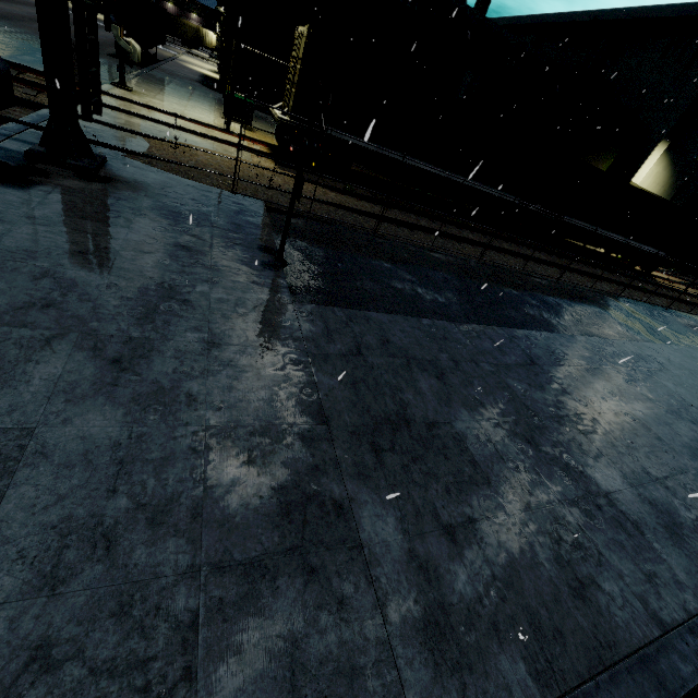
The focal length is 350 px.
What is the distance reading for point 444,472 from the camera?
12.6 feet

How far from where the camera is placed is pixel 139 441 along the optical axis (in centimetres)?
298

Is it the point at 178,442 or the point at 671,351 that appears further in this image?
the point at 671,351

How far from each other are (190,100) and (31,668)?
22.1 m

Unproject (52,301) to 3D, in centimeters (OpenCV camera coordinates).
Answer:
(-331, -53, 390)

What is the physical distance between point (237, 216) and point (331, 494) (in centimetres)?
659

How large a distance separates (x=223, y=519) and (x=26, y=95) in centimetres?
1403

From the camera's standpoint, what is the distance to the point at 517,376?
6.17 meters

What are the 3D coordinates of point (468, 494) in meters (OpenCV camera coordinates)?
(1.27, 1.55, 3.71)

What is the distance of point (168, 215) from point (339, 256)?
12.1 feet

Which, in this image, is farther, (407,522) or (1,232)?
(1,232)

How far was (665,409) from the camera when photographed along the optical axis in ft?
23.7

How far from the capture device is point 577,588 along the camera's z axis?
3.27 meters

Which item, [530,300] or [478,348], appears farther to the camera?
[530,300]

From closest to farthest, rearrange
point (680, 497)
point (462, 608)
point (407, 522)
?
point (462, 608)
point (407, 522)
point (680, 497)

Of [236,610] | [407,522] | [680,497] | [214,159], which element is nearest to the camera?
[236,610]

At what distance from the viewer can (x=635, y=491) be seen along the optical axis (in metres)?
4.72

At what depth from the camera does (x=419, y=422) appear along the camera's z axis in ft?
14.3

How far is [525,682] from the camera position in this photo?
2.53 metres

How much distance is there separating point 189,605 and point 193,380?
206 centimetres

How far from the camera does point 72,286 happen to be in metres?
4.20

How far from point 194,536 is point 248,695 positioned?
1.00 meters

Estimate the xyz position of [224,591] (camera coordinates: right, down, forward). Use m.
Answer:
(-0.84, 1.64, 2.36)
